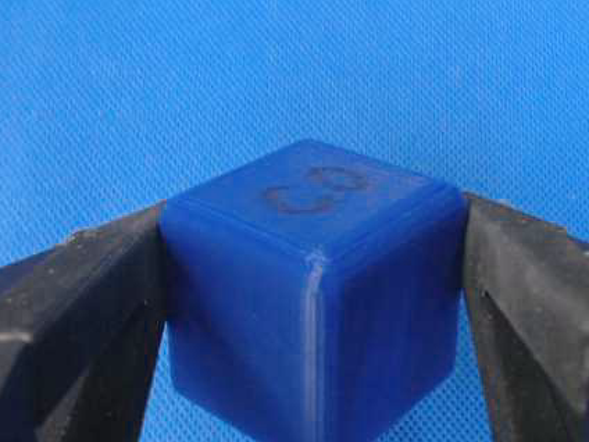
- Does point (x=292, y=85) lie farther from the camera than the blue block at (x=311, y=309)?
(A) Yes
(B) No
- A
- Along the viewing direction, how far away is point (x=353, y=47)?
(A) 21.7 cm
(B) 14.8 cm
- A
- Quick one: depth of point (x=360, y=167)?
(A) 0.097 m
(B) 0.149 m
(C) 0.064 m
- B
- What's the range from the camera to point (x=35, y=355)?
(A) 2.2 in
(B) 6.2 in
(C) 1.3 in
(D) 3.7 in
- D
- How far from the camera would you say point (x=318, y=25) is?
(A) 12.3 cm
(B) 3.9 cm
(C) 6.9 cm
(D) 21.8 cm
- D
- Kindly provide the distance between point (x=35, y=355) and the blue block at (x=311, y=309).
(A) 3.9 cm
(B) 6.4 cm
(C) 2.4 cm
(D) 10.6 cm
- A
